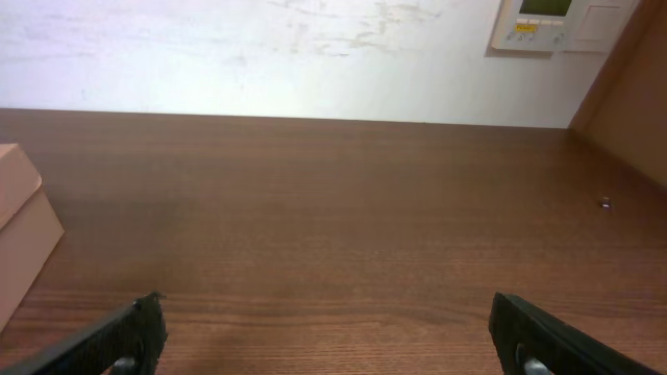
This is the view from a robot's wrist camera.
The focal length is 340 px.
[request] How far should I advance the hand so its fingertips are level with the box seen at column 31, row 228?
[reply] 17.3 cm
[request] Is the box seen at column 31, row 228 left or right of the robot hand?
[reply] Left
